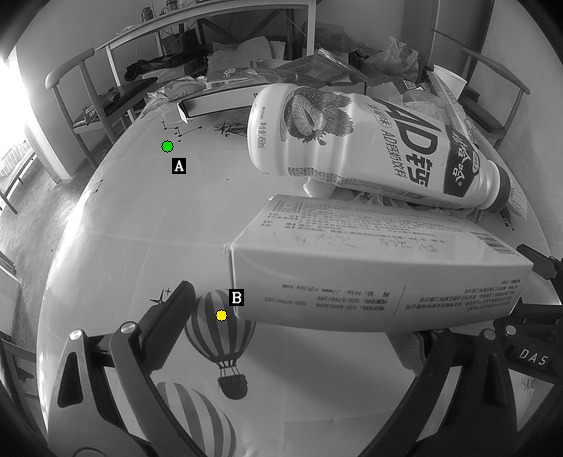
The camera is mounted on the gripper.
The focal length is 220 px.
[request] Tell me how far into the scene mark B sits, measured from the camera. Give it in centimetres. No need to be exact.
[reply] about 11 centimeters
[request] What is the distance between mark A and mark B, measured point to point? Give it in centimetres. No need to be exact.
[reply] about 19 centimeters
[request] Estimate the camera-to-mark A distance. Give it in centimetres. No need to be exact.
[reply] about 20 centimeters
